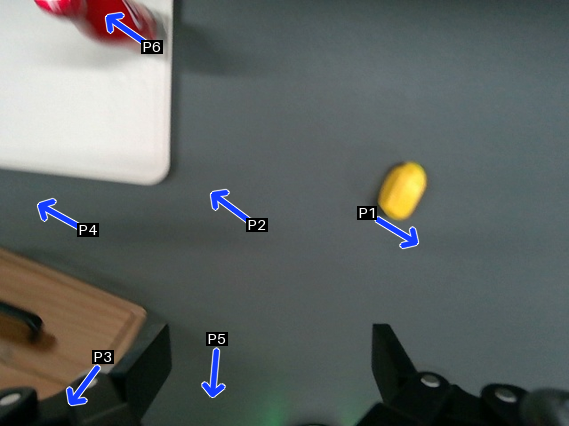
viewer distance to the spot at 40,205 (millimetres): 480
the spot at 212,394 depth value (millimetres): 621
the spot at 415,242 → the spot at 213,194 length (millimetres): 316
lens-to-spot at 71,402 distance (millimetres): 89
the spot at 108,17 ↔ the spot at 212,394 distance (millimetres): 599
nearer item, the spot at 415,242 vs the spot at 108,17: spot at 108,17
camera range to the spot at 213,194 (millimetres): 489
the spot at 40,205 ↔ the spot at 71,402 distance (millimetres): 493
